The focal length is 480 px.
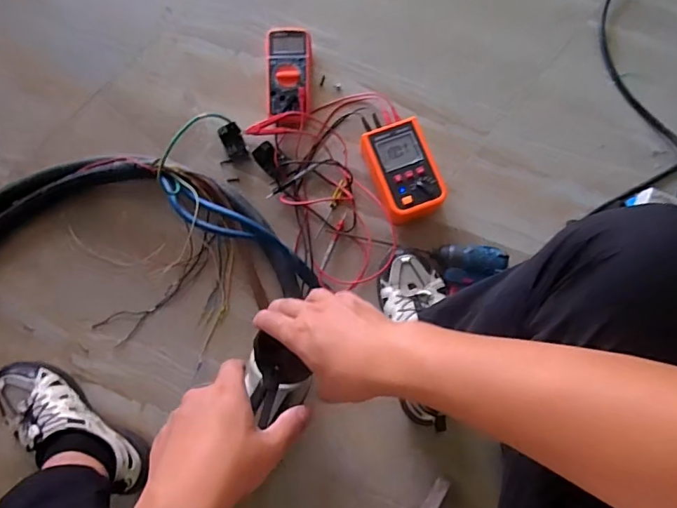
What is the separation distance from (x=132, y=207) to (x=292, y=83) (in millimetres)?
361

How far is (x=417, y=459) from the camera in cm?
76.7

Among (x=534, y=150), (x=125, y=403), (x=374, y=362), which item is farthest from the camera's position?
(x=534, y=150)

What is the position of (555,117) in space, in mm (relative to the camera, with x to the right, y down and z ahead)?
(408, -257, 902)

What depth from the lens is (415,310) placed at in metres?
0.736

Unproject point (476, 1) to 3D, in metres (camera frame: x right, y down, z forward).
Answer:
(0.277, -0.506, 0.962)

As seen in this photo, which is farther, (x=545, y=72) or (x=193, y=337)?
(x=545, y=72)

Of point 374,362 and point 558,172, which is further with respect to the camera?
point 558,172

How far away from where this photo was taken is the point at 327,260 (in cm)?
82.5

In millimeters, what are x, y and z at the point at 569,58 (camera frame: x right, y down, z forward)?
(445, -377, 924)

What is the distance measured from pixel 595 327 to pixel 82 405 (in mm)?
732

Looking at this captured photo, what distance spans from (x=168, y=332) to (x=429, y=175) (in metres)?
0.519

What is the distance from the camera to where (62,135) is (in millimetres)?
892

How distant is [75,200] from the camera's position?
0.842 meters

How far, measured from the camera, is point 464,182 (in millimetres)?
869

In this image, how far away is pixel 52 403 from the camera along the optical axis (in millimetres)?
720

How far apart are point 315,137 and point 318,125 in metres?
0.022

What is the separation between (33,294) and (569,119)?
1014mm

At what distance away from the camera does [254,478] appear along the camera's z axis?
1.070ft

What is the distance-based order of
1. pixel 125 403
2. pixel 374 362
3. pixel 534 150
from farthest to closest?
pixel 534 150, pixel 125 403, pixel 374 362

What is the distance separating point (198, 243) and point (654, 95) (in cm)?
89.5

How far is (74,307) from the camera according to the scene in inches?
32.30
